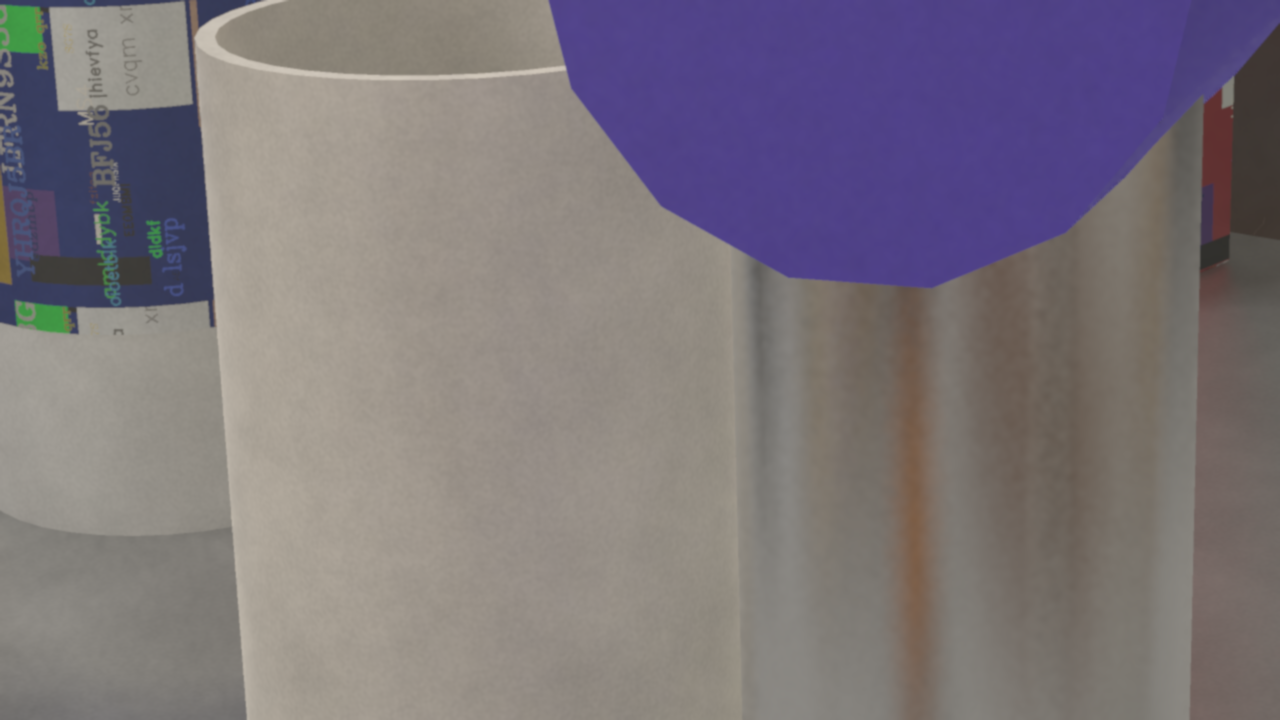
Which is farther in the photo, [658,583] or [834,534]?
[658,583]

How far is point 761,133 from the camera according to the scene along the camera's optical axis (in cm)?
29.1

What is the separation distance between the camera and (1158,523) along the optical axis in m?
0.316

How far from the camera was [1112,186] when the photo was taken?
0.292 meters

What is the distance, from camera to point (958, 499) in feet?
1.005

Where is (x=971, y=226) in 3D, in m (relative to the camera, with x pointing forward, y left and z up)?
(0.285, -0.031, 0.012)

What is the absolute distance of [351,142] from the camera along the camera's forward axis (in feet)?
1.413

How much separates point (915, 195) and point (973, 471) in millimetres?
33

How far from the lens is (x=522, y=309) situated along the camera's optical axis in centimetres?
43.6

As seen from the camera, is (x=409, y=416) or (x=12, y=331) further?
(x=12, y=331)

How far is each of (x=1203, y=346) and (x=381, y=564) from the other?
281 mm

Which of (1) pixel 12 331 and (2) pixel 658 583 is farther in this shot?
(1) pixel 12 331

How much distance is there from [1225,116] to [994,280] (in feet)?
1.450

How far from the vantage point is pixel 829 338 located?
0.307 meters

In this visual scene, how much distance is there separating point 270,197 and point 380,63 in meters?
0.064

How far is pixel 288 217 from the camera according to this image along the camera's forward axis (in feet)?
1.443

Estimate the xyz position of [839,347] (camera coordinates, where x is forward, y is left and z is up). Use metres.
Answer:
(0.306, -0.020, 0.001)

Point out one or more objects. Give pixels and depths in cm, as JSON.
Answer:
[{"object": "mug", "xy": [461, 379], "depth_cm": 43.8}]
